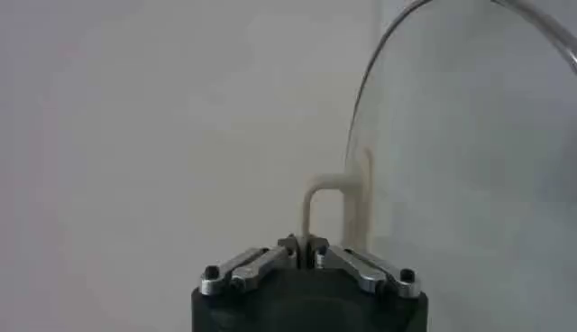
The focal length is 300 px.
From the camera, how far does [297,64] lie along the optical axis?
495 millimetres

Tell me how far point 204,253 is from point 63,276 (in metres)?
0.28

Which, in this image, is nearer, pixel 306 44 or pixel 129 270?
pixel 306 44

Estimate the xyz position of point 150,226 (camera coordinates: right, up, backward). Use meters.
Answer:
(-0.258, -0.114, -0.559)

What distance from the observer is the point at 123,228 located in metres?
0.56

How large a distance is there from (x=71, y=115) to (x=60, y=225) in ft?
0.70

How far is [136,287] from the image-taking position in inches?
23.27

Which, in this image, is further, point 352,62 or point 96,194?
point 96,194

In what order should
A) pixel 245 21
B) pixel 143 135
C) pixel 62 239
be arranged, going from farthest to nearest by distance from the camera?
pixel 62 239 → pixel 143 135 → pixel 245 21

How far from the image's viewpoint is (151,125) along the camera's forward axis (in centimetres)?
50.8

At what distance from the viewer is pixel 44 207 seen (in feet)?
1.76

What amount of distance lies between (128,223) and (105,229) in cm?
4.7

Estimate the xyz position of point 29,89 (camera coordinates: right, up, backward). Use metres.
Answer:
(-0.418, 0.124, -0.480)

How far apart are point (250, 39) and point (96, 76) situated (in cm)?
25.7

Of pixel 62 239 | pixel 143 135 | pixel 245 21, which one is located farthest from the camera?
pixel 62 239

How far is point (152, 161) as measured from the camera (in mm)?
525

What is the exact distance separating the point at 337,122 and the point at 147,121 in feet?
1.08

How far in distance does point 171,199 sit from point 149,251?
0.12 m

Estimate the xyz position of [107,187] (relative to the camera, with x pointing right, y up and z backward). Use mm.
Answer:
(-323, -38, -534)

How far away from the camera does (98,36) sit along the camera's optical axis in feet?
1.53

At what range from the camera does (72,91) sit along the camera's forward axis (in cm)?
48.5

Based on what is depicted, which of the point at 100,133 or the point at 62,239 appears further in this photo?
the point at 62,239

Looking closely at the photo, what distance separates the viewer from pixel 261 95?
505 mm
